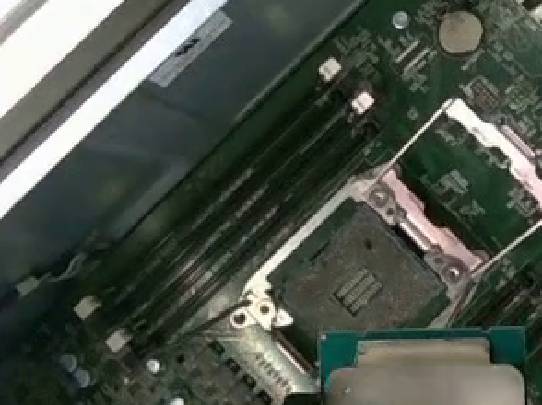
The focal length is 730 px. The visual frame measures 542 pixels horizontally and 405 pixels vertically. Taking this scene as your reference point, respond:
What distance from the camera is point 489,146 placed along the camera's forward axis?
1.039 ft

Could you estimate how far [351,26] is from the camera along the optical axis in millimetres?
329

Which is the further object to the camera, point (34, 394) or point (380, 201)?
point (34, 394)

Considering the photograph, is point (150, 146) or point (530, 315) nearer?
point (150, 146)

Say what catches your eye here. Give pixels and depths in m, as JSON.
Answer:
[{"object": "bare socket", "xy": [349, 278], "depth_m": 0.326}]

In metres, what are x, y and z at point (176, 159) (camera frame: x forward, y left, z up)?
(0.317, 0.039, 0.019)

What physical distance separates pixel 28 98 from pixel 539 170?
0.216 meters

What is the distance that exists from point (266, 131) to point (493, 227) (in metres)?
0.111

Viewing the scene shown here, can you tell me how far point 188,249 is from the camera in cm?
34.0

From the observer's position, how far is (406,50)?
0.324 meters

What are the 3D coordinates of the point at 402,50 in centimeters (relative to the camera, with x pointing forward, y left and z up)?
(32.5, -6.0, 6.9)

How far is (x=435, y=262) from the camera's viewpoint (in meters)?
0.318

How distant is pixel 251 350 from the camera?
0.337 metres

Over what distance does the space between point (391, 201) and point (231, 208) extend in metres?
0.072

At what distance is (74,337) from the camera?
13.85 inches

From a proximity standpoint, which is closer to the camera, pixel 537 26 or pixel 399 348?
pixel 399 348

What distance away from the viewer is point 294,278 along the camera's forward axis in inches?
13.03
